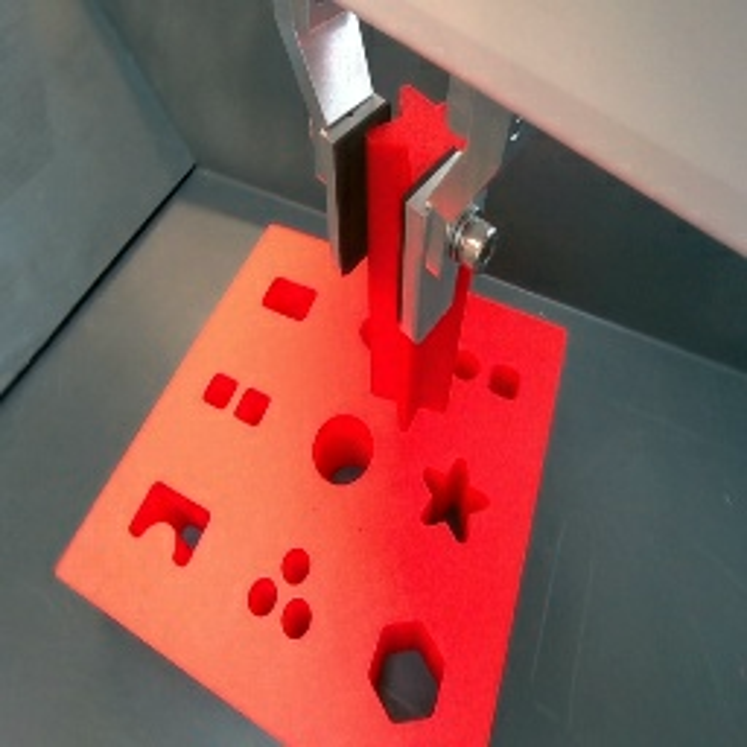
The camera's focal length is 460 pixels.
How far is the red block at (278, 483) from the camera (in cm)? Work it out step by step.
True span ≈ 23.0 cm
Endpoints: (138, 432), (519, 570)
Span in pixels = √((519 - 138)² + (570 - 432)²) = 405 px
Distance = focal length · true span / span in pixels = 460 · 23.0 / 405 = 26.1 cm
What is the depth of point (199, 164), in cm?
48.5
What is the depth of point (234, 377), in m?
0.296
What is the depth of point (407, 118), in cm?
13.5
